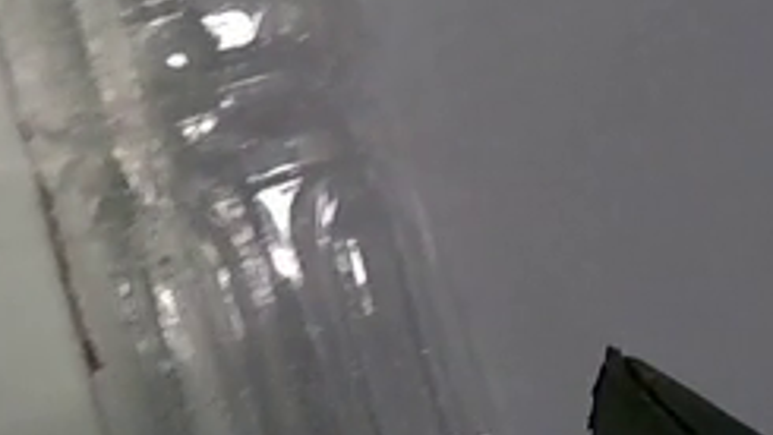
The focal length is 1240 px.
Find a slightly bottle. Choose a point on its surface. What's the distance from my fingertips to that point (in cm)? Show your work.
Where the fingertips would meet: at (257, 383), depth ≈ 14.9 cm
Slightly bottle: at (291, 392), depth ≈ 22.5 cm
Ahead = object depth − fingertip depth = 22.5 − 14.9 = 7.6 cm
Right of the fingertips ≈ 0.3 cm
Down from the fingertips ≈ 1.0 cm
Distance = √(ahead² + right² + down²) = √(7.6² + 0.3² + 1.0²) = 7.7 cm
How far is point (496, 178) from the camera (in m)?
0.206
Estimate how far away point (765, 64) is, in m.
0.165
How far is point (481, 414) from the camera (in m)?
0.224
